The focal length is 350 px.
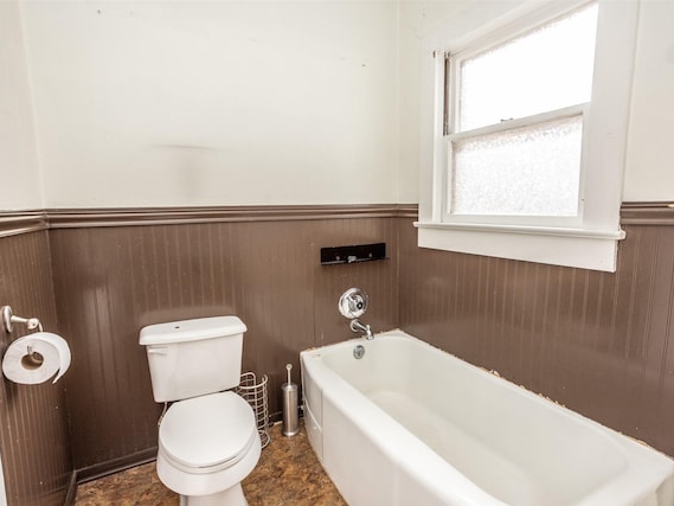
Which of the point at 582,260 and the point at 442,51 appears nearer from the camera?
the point at 582,260

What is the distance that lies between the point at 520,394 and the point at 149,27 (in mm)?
2301

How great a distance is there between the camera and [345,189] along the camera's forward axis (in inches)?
82.8

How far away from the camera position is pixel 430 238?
2008 mm

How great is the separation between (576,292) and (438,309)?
76 centimetres

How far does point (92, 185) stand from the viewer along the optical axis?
61.0 inches

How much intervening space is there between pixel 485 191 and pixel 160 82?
1.63 m

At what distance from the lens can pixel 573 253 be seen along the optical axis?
1.33 metres

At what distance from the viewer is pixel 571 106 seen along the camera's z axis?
1.36 meters

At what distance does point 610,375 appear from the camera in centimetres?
128

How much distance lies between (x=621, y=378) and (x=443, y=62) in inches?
65.6

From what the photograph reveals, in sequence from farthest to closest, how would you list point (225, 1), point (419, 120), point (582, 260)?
point (419, 120), point (225, 1), point (582, 260)

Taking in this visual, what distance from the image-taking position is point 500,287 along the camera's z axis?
1651mm

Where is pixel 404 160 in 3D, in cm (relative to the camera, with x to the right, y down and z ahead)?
(42, -57, 217)

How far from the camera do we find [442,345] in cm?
201

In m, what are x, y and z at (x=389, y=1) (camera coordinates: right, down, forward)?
(0.31, -1.49, 2.08)

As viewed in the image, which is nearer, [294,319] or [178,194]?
[178,194]

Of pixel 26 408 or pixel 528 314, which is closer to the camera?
pixel 26 408

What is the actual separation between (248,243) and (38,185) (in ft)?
2.89

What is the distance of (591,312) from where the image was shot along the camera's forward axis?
1315 mm

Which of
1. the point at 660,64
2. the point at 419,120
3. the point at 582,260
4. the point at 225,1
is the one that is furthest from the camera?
the point at 419,120

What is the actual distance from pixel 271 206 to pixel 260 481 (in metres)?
1.34

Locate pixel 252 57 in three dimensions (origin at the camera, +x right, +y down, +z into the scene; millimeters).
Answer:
(-422, -983, 1778)
